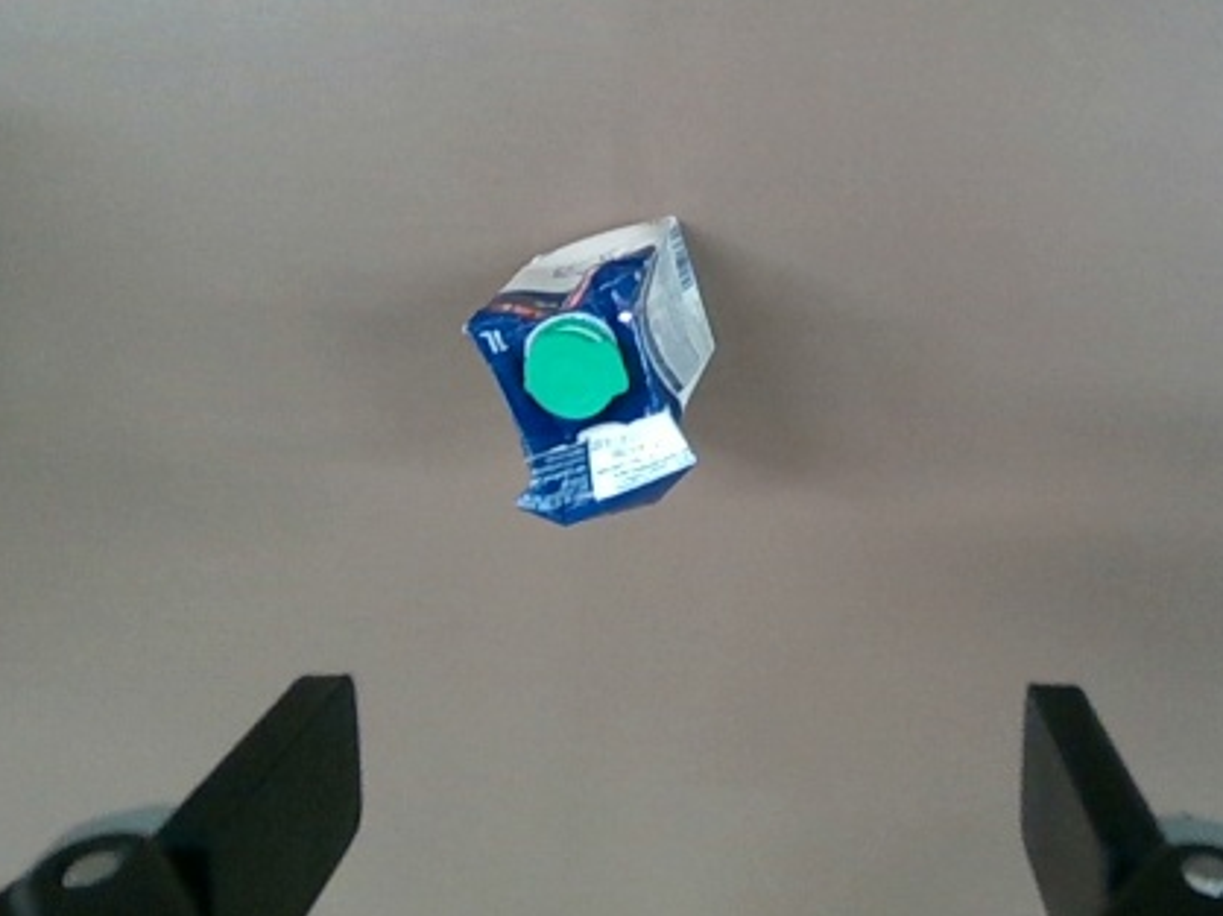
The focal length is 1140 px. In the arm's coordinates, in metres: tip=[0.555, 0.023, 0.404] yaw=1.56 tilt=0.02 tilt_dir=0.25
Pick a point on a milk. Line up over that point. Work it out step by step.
Milk: pixel (583, 376)
Spot straight below the gripper: (743, 312)
Offset right in the image ≈ -0.049 m
Offset up in the image ≈ 0.007 m (measured in the arm's xy plane; from this camera angle, the point appears below the landing spot)
Image right, in the arm's axes = (cos(yaw), sin(yaw)) = (cos(1.56), sin(1.56)) = (0.011, 1.000)
Image up, in the arm's axes = (-sin(yaw), cos(yaw)) = (-1.000, 0.011)
Move = offset right × image right + offset up × image up = -0.049 × (0.011, 1.000) + 0.007 × (-1.000, 0.011) = (-0.008, -0.049) m
Goal = tip + move = (0.555, 0.023) + (-0.008, -0.049) = (0.547, -0.026) m
Length of the move = √((-0.008)² + (-0.049)²) = 0.050 m
Lined up already (within 0.02 m)? 0.050 ≥ 0.02, so no
